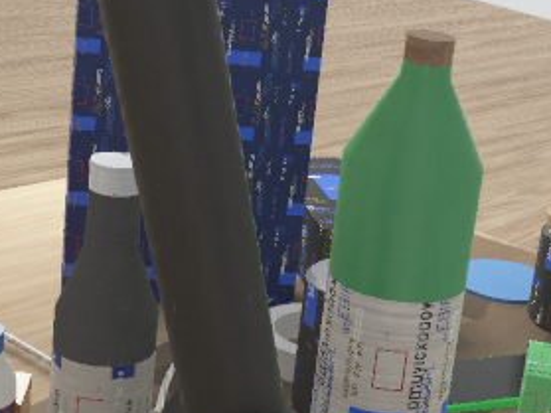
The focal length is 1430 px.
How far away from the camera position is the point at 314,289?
39.78 inches

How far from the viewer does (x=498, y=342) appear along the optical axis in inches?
47.77

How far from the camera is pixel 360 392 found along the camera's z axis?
0.891 m

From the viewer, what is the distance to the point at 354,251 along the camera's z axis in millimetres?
872

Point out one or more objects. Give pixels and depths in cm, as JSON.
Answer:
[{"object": "bottle", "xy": [395, 291], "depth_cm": 86.6}]

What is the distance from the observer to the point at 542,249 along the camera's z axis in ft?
4.056

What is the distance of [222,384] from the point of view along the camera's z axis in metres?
0.731
